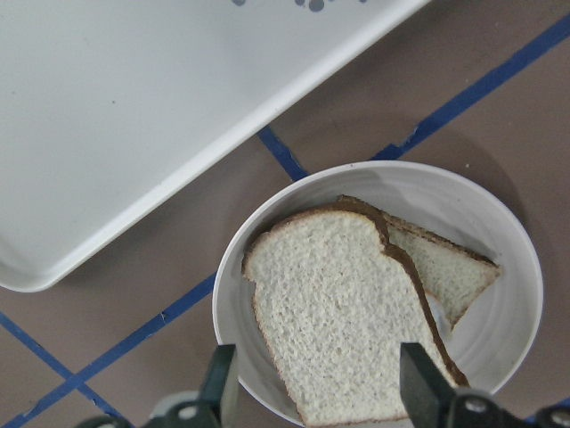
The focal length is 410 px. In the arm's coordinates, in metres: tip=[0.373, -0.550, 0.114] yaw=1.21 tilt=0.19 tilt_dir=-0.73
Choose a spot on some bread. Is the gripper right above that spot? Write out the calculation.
Bread: at (339, 299)
Where the gripper would land: (316, 273)
Gap right in the picture ≈ 0.013 m
Gap up in the picture ≈ -0.014 m
Picture right, in the arm's axes = (cos(yaw), sin(yaw)) = (cos(1.21), sin(1.21)) = (0.353, 0.936)
Picture up, in the arm's axes = (-sin(yaw), cos(yaw)) = (-0.936, 0.353)
Move = gap right * picture right + gap up * picture up = 0.013 * (0.353, 0.936) + (-0.014) * (-0.936, 0.353) = (0.018, 0.007) m
New position = tip + move = (0.373, -0.550) + (0.018, 0.007) = (0.391, -0.543) m
Length of the move = sqrt(0.018^2 + 0.007^2) = 0.019 m
Lined up (within 0.02 m)? 0.019 < 0.02, so yes
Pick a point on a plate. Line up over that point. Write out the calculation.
Plate: at (490, 342)
Where the gripper would land: (316, 273)
Gap right in the picture ≈ 0.111 m
Gap up in the picture ≈ -0.057 m
Picture right, in the arm's axes = (cos(yaw), sin(yaw)) = (cos(1.21), sin(1.21)) = (0.353, 0.936)
Picture up, in the arm's axes = (-sin(yaw), cos(yaw)) = (-0.936, 0.353)
Move = gap right * picture right + gap up * picture up = 0.111 * (0.353, 0.936) + (-0.057) * (-0.936, 0.353) = (0.093, 0.084) m
New position = tip + move = (0.373, -0.550) + (0.093, 0.084) = (0.466, -0.466) m
Length of the move = sqrt(0.093^2 + 0.084^2) = 0.125 m
Already lined up (within 0.02 m)? 0.125 >= 0.02, so no
